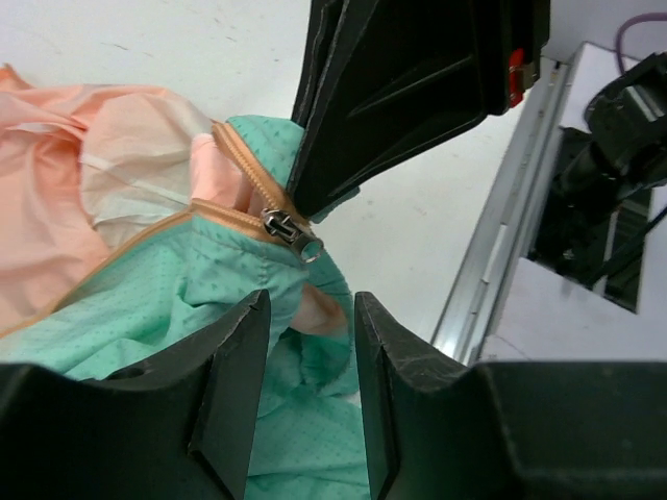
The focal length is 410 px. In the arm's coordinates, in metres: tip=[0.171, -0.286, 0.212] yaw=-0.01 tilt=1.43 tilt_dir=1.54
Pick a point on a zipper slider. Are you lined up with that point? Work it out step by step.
Zipper slider: pixel (299, 239)
Where the gripper would land if lowered vertically: (292, 397)
Offset right in the picture ≈ -0.006 m
Offset up in the picture ≈ 0.017 m
Picture right, in the arm's axes = (cos(yaw), sin(yaw)) = (cos(-0.01), sin(-0.01)) = (1.000, -0.010)
Picture up, in the arm's axes = (-sin(yaw), cos(yaw)) = (0.010, 1.000)
Move = offset right × picture right + offset up × picture up = -0.006 × (1.000, -0.010) + 0.017 × (0.010, 1.000) = (-0.006, 0.017) m
New position = tip + move = (0.171, -0.286) + (-0.006, 0.017) = (0.165, -0.269) m
Distance to move = √((-0.006)² + 0.017²) = 0.018 m
Lined up (within 0.02 m)? 0.018 < 0.02, so yes
